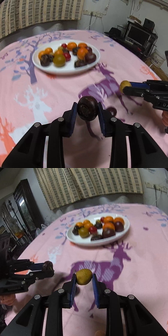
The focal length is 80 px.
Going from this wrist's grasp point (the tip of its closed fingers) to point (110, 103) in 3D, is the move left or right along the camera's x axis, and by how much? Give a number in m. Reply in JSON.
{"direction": "right", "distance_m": 0.061}

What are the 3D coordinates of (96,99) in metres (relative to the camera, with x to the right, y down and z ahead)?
(0.032, 0.038, 0.192)

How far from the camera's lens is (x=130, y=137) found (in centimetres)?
5.8

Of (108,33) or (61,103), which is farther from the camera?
(108,33)

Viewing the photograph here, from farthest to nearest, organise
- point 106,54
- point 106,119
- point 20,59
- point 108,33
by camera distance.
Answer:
point 108,33 > point 106,54 > point 20,59 > point 106,119

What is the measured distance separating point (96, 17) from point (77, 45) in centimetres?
102.6

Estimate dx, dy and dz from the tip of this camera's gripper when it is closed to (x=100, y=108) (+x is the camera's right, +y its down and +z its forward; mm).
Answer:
(18, -4, -28)

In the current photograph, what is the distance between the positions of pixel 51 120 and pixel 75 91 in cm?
9.1

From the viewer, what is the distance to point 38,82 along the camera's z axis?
0.198 m

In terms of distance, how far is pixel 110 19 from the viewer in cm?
97.8

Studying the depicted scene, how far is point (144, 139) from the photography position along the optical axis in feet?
0.139

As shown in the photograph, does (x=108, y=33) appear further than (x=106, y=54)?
Yes

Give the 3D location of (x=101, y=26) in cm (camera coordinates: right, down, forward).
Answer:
(28.3, -96.2, 104.9)

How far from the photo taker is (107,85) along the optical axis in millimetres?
225

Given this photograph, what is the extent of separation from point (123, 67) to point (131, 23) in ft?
4.686

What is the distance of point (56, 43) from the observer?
0.332 metres

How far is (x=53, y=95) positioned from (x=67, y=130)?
131mm

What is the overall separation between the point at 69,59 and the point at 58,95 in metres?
0.139

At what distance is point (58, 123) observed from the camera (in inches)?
2.76

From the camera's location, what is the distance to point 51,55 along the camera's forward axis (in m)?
0.239

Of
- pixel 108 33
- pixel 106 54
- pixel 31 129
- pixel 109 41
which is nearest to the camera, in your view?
pixel 31 129

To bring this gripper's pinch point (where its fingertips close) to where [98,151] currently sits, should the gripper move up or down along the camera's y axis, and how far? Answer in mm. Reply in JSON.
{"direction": "down", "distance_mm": 96}

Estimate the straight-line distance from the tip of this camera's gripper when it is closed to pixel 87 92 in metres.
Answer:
0.072

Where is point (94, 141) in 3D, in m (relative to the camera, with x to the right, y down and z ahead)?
(0.019, 0.113, 0.127)

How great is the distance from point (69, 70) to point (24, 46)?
0.392m

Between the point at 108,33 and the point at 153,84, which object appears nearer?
the point at 153,84

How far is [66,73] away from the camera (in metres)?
0.210
